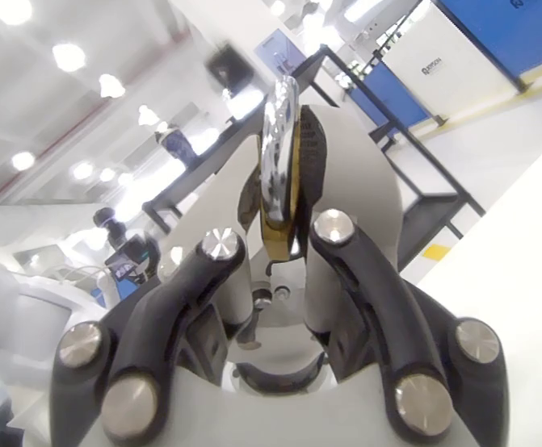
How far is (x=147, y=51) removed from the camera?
4.468m

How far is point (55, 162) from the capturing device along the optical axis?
203.90 inches

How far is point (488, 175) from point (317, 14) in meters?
4.010

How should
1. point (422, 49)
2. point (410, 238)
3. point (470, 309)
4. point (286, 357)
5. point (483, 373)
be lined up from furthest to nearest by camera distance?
point (422, 49) > point (410, 238) > point (470, 309) > point (286, 357) > point (483, 373)

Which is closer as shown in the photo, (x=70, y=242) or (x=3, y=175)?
(x=3, y=175)

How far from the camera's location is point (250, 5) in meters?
2.599

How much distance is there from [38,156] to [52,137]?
0.366 m

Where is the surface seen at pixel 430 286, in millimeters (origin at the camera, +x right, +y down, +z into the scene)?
(222, 87, 559)

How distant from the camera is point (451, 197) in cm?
124.9

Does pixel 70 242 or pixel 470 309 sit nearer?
pixel 470 309

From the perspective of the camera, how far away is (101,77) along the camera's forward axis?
14.368 feet

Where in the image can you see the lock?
(280, 154)

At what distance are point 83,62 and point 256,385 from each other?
4611 mm

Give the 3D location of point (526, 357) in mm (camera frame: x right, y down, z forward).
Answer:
(215, 113, 338)

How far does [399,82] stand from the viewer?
382.1 cm

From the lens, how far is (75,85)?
13.903 feet

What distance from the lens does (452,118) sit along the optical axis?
365.0cm

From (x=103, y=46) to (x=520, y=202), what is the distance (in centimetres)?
445.6
